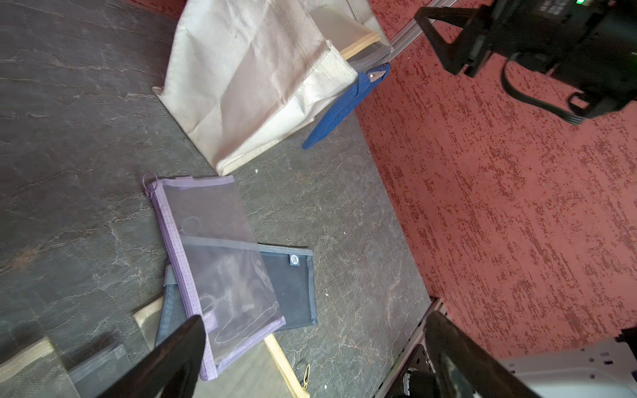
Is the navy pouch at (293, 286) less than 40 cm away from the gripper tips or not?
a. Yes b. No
a
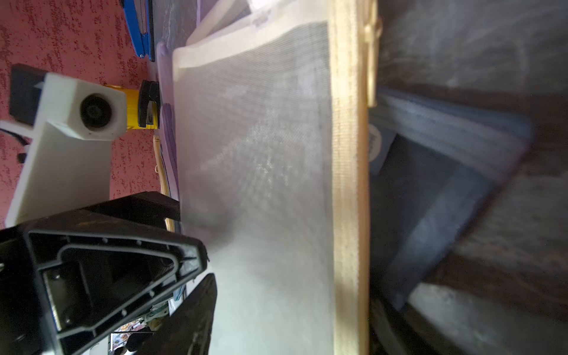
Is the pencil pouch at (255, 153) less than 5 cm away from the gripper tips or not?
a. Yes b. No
b
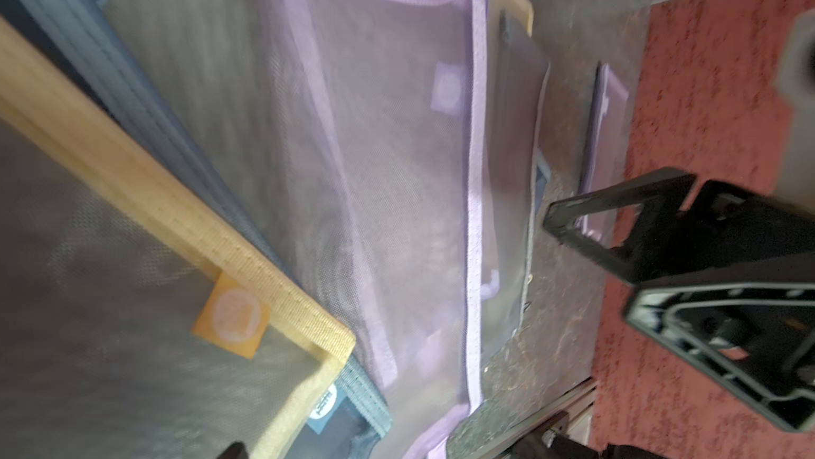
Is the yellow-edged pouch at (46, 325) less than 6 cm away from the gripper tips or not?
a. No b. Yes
a
